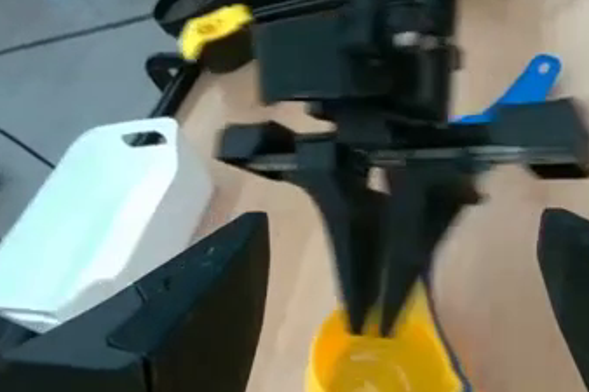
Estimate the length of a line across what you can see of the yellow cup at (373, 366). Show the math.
Actual size ≈ 7.9 cm
Edge pixels: (306, 368), (458, 365)
Size in pixels = √((458 - 306)² + (368 - 365)²) = 152 px
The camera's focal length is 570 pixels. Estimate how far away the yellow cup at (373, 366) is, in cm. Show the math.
Distance = focal length × actual size / size in pixels = 570 × 7.9 / 152 = 29.6 cm
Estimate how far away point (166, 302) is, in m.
0.07
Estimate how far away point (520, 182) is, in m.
0.42
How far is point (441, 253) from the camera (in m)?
0.40
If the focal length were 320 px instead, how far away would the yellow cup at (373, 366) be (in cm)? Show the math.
Distance = focal length × actual size / size in pixels = 320 × 7.9 / 152 = 16.6 cm
